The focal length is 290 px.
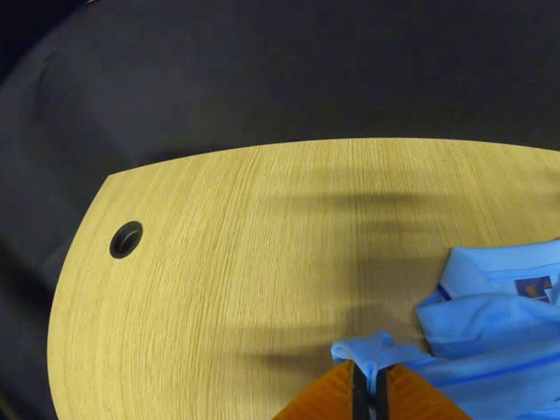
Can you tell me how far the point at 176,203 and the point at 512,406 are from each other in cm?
39.1

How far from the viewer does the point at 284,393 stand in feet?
0.55

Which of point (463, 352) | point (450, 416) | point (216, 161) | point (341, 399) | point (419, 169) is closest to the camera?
point (450, 416)

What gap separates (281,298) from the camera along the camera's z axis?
0.722 ft

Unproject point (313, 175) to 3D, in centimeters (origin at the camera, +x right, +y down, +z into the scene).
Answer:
(3.4, -4.2, 30.3)

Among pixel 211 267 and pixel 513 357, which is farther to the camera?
pixel 211 267

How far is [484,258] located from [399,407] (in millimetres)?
157

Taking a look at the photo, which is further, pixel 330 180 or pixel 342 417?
pixel 330 180

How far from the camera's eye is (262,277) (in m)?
0.24

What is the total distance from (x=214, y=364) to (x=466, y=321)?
0.20 meters

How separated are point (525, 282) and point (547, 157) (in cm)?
24.5

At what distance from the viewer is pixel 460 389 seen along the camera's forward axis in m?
0.11

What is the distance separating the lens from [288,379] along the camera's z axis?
0.571ft

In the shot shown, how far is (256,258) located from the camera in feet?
0.83

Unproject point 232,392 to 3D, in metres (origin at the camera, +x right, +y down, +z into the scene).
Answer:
(-0.051, 0.156, 0.178)

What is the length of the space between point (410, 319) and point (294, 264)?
10.9 cm

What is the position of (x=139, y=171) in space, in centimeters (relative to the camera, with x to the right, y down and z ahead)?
(-23.6, -7.8, 42.0)

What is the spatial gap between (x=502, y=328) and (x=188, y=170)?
0.40 m

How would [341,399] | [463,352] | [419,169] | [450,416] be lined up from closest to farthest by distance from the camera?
[450,416] < [341,399] < [463,352] < [419,169]

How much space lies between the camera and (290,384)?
0.17 meters

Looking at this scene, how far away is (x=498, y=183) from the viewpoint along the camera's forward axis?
236 mm

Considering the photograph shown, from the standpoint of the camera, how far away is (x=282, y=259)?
24.4 cm
